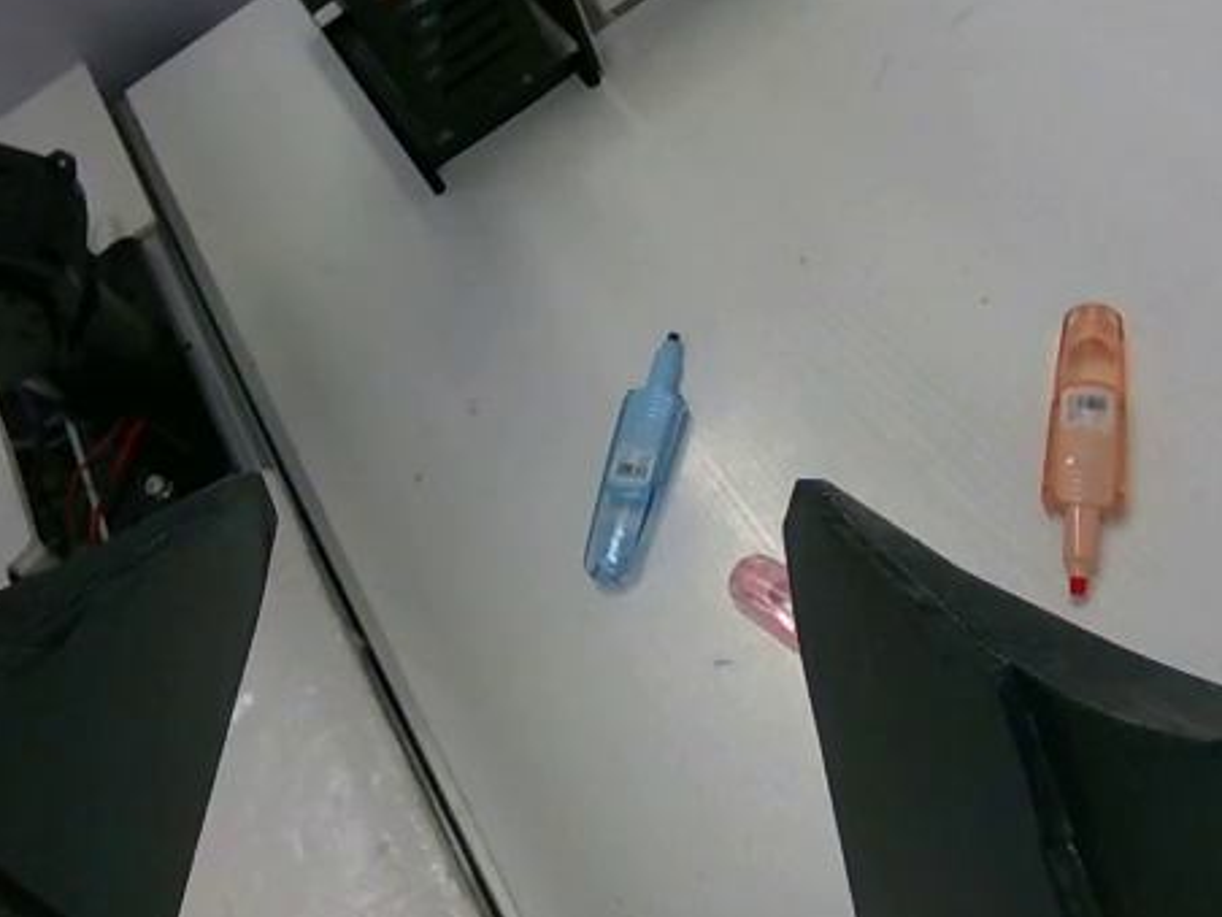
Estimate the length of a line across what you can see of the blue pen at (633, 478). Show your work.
True size ≈ 11.4 cm
Endpoints: (602, 585), (677, 334)
Size in pixels = √((677 − 602)² + (585 − 334)²) = 262 px
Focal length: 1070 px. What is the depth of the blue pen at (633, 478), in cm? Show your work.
Distance from the camera = focal length × true size ÷ size in pixels = 1070 × 11.4 ÷ 262 = 46.6 cm
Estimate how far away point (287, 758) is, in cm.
42.6
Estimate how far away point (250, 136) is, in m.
0.64
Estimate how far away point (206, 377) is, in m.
0.55
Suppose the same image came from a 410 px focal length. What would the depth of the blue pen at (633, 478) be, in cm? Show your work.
Distance from the camera = focal length × true size ÷ size in pixels = 410 × 11.4 ÷ 262 = 17.8 cm
